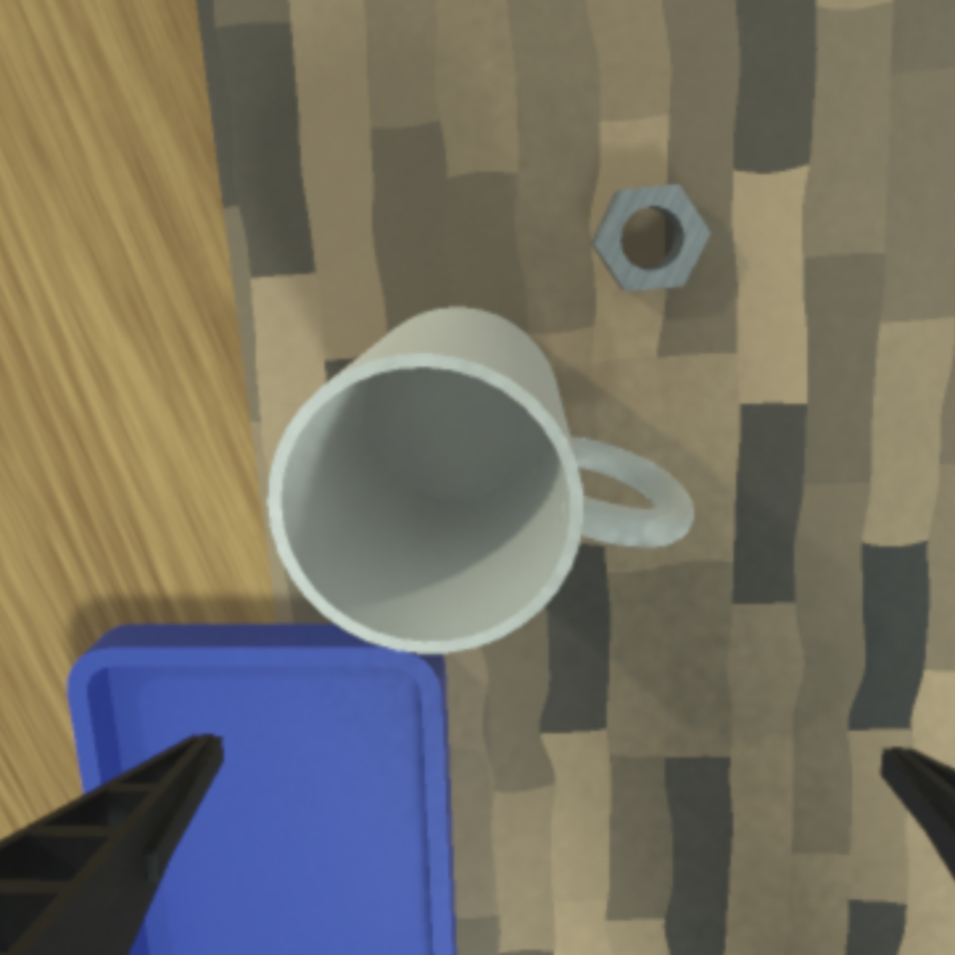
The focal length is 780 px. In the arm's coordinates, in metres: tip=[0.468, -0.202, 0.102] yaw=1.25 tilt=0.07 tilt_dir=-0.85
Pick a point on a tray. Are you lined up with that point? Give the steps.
Tray: pixel (286, 834)
Going straight down, the gripper lands at: (531, 432)
Gap right in the image ~ -0.096 m
Gap up in the image ~ -0.176 m
Image right, in the arm's axes = (cos(yaw), sin(yaw)) = (cos(1.25), sin(1.25)) = (0.315, 0.949)
Image up, in the arm's axes = (-sin(yaw), cos(yaw)) = (-0.949, 0.315)
Move = gap right * image right + gap up * image up = -0.096 * (0.315, 0.949) + (-0.176) * (-0.949, 0.315) = (0.137, -0.147) m
Target = tip + move = (0.468, -0.202) + (0.137, -0.147) = (0.605, -0.349) m
Distance to move = sqrt(0.137**2 + (-0.147)**2) = 0.201 m
Lined up (within 0.02 m)? 0.201 >= 0.02, so no
